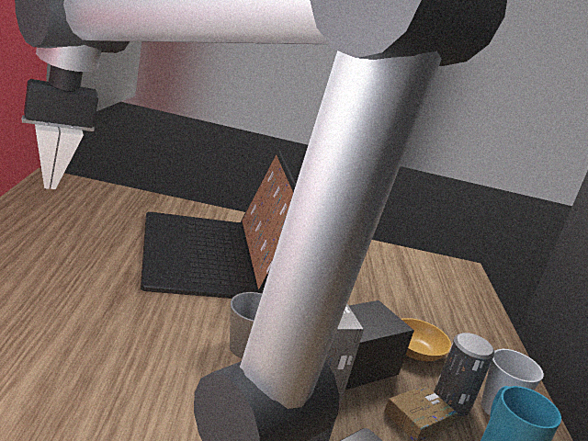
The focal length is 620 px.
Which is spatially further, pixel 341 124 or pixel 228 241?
pixel 228 241

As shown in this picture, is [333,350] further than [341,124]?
Yes

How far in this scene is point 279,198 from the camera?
1244 mm

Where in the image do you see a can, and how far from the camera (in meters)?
(464, 372), 0.939 meters

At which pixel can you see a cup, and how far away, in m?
[514,367], 1.022 m

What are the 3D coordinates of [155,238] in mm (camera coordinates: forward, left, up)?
(1282, 282, -37)

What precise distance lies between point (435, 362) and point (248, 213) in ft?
1.775

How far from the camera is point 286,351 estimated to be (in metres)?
0.575

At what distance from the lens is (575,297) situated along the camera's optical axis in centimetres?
139.6

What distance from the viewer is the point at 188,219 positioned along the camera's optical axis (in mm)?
1398

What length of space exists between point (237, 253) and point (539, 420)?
2.199 ft

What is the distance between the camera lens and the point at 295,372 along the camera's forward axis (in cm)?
58.7

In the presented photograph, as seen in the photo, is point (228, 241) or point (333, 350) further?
point (228, 241)

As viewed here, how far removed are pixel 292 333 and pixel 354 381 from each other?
45.5 cm

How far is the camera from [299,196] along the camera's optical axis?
1.731ft

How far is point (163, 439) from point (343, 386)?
242 millimetres

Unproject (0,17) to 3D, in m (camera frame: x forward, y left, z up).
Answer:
(1.160, 0.532, 0.368)

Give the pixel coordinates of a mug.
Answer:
(516, 431)

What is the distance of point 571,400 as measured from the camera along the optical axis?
1323mm

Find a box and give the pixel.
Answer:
[420,412]

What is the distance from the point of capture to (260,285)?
116.4cm
